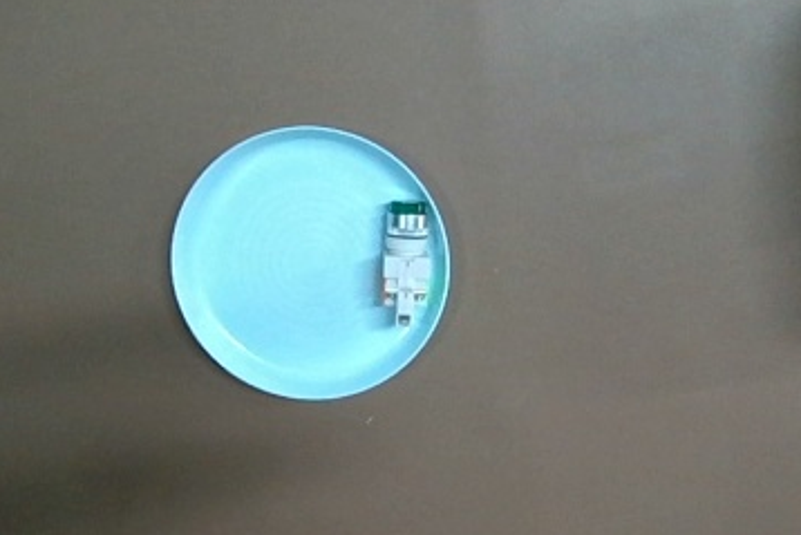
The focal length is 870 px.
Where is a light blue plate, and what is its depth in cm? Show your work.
Position in the image: (278, 233)
Edge pixels: (177, 218), (442, 307)
Size in pixels = sqrt((442 - 177)**2 + (307 - 218)**2) = 280 px
Real size ~ 18.5 cm
Distance = focal length * real size / size in pixels = 870 * 18.5 / 280 = 57.5 cm
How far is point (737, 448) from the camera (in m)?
0.64
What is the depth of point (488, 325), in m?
0.61
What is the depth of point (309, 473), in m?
0.63
